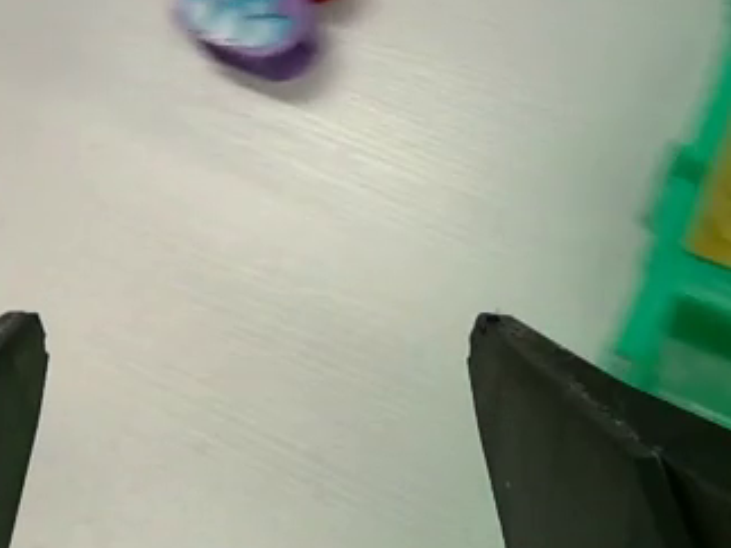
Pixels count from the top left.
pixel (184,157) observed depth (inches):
15.4
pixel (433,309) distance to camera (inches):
14.3
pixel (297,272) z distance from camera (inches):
14.7
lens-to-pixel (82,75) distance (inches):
16.0
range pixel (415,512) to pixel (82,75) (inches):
9.6
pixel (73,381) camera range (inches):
15.1
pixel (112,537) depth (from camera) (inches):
14.6
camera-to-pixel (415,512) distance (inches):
13.9
